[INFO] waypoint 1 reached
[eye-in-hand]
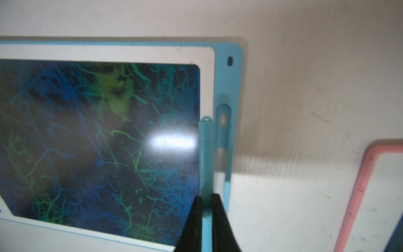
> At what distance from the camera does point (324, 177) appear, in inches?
4.0 inches
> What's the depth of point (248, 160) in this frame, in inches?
4.1 inches
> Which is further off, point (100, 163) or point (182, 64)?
point (100, 163)
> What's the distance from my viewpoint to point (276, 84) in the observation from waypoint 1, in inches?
3.3 inches
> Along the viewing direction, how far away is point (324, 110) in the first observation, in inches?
3.4 inches
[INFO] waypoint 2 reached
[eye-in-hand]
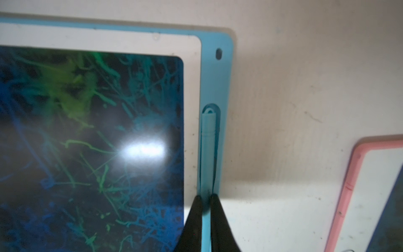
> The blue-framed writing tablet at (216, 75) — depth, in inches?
3.0 inches
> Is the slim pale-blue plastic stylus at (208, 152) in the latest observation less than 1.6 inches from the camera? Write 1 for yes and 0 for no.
0
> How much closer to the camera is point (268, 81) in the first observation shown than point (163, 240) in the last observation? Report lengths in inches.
0.9 inches
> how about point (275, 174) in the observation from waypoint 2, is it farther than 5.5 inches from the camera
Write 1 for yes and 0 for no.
0
